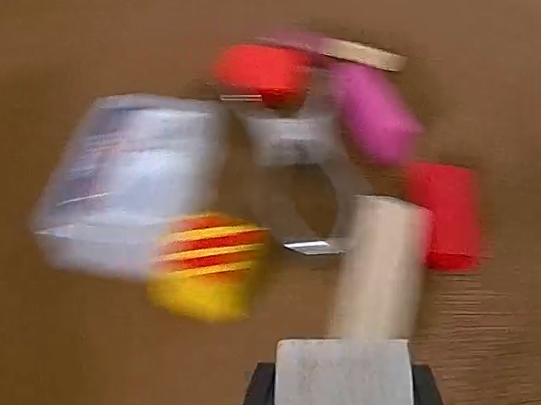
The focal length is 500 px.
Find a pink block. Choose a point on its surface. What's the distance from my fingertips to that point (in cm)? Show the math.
Where the fingertips would meet: pixel (342, 374), depth ≈ 13.1 cm
Pink block: pixel (383, 129), depth ≈ 26.9 cm
Forward = object depth - fingertip depth = 26.9 - 13.1 = 13.8 cm
Right of the fingertips ≈ 2.2 cm
Down from the fingertips ≈ -9.8 cm
Total distance = √(forward² + right² + down²) = √(13.8² + 2.2² + (-9.8)²) = 17.1 cm
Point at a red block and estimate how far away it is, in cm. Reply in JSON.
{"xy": [442, 188], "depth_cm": 27.3}
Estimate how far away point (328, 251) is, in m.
0.25
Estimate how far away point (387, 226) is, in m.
0.24
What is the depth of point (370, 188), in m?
0.28
